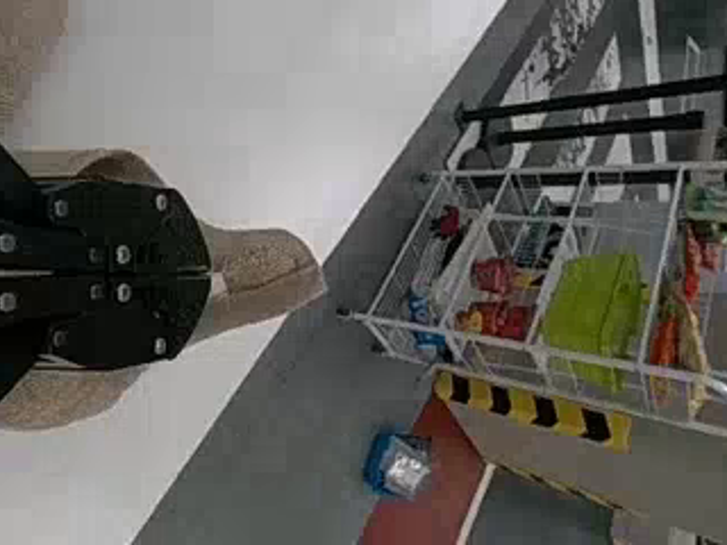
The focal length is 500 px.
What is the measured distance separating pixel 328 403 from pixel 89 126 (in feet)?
4.94

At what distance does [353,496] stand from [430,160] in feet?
4.52

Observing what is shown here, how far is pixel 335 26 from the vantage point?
1.571 feet

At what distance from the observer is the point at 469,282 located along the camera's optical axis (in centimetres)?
162.5

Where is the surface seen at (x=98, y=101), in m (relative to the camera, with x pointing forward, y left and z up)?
(0.328, 0.175, 0.114)

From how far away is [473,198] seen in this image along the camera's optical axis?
2.27m

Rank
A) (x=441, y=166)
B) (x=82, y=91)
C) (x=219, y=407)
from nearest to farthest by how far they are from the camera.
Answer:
(x=82, y=91), (x=219, y=407), (x=441, y=166)

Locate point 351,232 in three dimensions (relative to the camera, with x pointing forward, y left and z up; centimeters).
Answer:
(175.4, 4.2, 14.1)

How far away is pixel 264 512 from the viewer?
60.64 inches

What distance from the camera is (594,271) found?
4.586 feet

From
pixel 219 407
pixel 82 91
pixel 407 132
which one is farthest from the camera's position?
pixel 407 132

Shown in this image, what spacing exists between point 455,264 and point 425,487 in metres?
1.07

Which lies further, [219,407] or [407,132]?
[407,132]

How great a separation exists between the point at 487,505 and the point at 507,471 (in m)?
0.28

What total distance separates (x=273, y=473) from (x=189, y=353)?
1305 mm

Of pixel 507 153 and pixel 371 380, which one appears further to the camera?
pixel 507 153

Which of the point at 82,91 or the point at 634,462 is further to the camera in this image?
the point at 634,462

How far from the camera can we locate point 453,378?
7.105ft

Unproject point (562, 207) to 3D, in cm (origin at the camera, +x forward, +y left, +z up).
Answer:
(256.8, -105.0, 34.2)

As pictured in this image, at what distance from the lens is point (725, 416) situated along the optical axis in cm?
155.9

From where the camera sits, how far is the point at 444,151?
84.68 inches

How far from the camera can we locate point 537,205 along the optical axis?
2545 millimetres

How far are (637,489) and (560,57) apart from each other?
2.46m
